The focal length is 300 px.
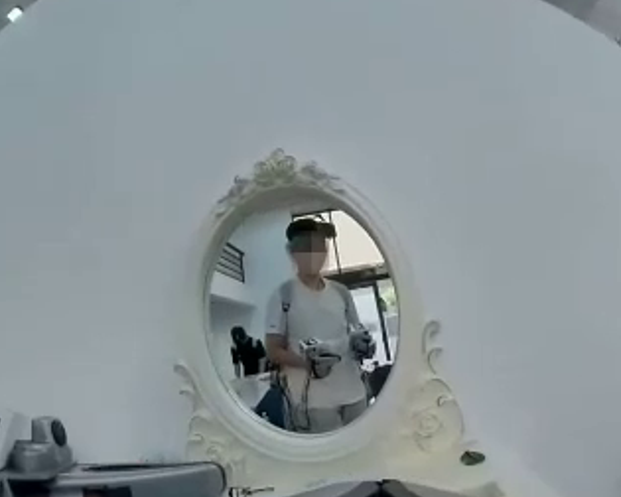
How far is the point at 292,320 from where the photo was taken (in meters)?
0.695

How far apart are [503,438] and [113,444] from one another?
3.365 feet

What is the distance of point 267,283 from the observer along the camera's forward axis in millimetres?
730

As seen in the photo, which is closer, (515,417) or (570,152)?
(515,417)

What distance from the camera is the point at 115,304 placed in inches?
29.18

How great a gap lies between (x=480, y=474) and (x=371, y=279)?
489mm

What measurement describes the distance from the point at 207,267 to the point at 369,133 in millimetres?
510

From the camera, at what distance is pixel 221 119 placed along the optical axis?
2.729 ft

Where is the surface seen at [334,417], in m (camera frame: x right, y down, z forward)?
(0.042, 0.381, 0.609)

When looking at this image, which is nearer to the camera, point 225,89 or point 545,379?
point 545,379

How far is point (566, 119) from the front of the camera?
736mm

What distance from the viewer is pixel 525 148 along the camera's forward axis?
2.340ft

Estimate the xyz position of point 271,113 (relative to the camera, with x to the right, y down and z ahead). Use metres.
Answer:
(-0.109, -0.354, 0.814)

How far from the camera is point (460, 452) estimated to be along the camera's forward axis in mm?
490

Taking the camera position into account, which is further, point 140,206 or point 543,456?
point 140,206

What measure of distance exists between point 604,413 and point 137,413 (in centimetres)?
125.8

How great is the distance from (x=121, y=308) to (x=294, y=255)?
46.7 cm

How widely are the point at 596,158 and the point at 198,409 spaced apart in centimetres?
131.9

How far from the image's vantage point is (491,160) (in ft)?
2.331

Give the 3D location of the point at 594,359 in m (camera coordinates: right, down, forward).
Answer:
(0.739, 0.247, 0.522)

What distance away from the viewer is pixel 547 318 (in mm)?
579
